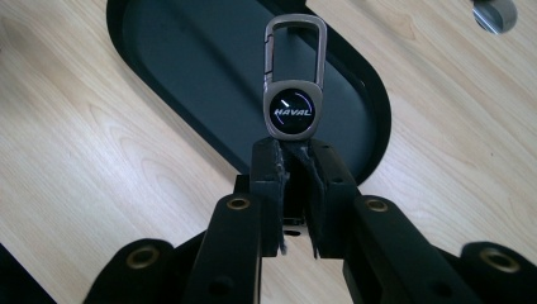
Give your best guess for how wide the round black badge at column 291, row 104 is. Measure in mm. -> Just about 16 mm.
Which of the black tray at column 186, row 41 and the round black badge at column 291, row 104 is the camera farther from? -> The black tray is further.
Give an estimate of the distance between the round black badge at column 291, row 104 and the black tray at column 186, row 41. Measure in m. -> Looks like 0.222 m.
